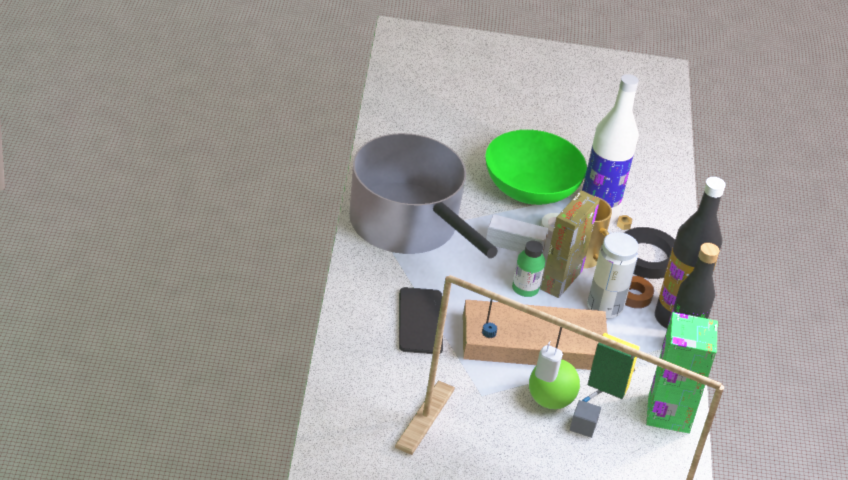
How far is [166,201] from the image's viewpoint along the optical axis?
4.155m

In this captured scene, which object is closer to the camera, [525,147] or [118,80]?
[525,147]

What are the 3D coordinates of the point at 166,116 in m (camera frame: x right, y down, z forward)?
(-0.680, -0.326, 4.410)

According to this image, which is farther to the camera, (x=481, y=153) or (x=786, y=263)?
(x=786, y=263)

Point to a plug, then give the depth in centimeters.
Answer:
(548, 363), 244.0 centimeters

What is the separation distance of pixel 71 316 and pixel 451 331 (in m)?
1.328

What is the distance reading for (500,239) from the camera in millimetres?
2961

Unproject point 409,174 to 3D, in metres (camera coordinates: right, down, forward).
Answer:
(-0.027, -0.120, 3.060)

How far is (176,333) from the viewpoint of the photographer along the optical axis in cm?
381.6

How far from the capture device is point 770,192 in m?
4.461

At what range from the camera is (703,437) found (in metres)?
2.401

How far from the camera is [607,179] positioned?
9.787 feet

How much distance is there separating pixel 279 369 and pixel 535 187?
93.4cm

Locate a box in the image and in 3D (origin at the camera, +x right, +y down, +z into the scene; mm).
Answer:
(673,389), at (393, 235, 2628)

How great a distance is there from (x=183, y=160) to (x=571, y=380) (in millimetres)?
1888

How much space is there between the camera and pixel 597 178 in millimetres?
2991

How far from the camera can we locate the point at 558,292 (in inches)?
113.48

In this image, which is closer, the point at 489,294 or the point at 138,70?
the point at 489,294

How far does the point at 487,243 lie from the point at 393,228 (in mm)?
209
